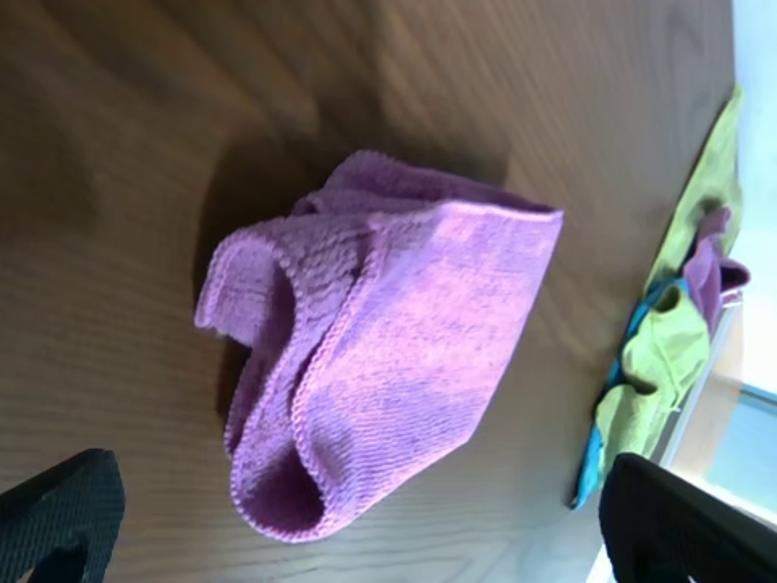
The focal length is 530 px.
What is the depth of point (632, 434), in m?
0.56
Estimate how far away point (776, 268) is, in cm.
97.7
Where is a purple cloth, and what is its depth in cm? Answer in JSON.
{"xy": [373, 290], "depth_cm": 14.7}
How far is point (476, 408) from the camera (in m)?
0.24
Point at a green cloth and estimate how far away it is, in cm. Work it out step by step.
Location: (667, 348)
Edges: (599, 464), (695, 307)
Span in the image = √((695 − 599)² + (464 − 307)²) = 184 px
Physical span ≈ 20.8 cm
Depth = focal length × physical span / span in the image = 530 × 20.8 / 184 = 59.9 cm
